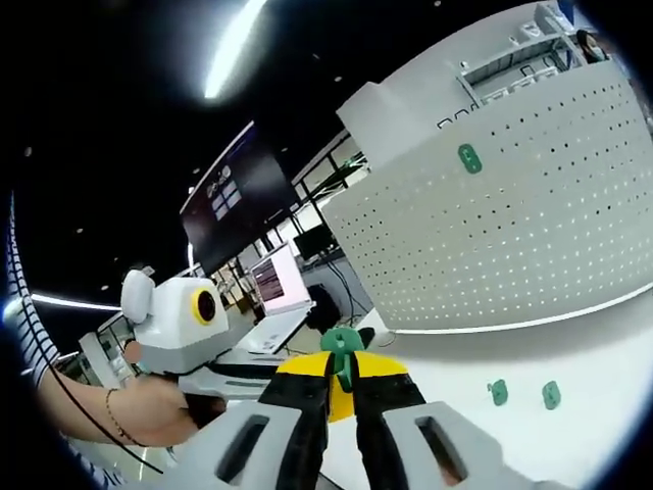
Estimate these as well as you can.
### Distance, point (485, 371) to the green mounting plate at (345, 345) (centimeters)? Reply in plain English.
The real-world distance between point (485, 371) and the green mounting plate at (345, 345) is approximately 31.7 centimetres.

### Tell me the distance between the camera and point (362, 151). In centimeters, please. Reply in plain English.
The camera sees point (362, 151) at a depth of 281.1 centimetres.

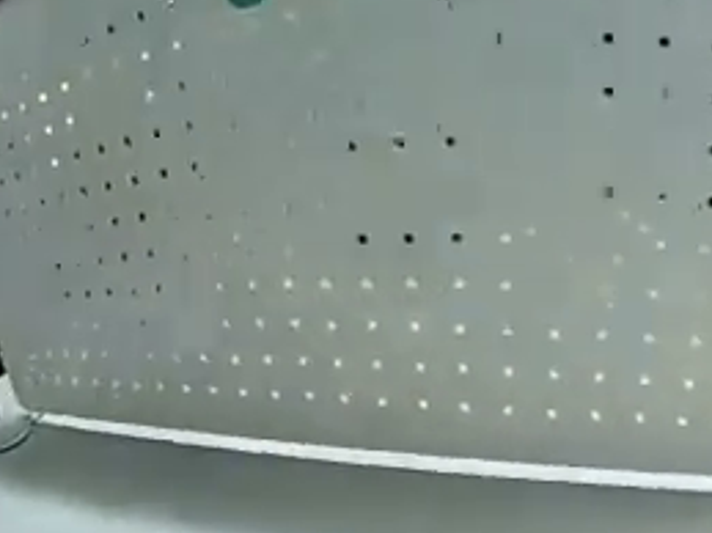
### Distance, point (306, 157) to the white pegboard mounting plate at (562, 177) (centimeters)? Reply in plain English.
The real-world distance between point (306, 157) and the white pegboard mounting plate at (562, 177) is approximately 13.4 centimetres.

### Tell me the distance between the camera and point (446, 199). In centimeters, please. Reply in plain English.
The camera sees point (446, 199) at a depth of 29.7 centimetres.

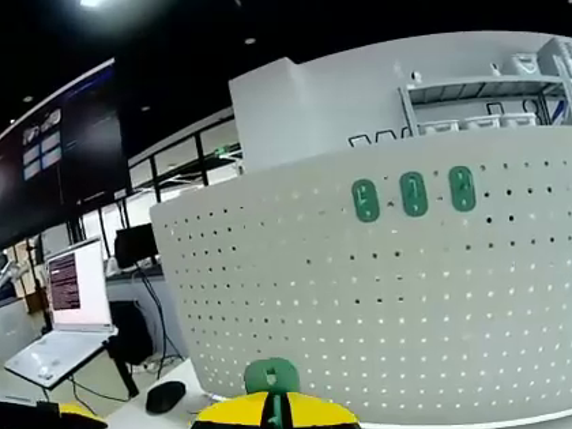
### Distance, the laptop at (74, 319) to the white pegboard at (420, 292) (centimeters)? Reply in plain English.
The real-world distance between the laptop at (74, 319) and the white pegboard at (420, 292) is approximately 85.4 centimetres.

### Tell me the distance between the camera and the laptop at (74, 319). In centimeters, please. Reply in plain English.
The camera sees the laptop at (74, 319) at a depth of 62.3 centimetres.

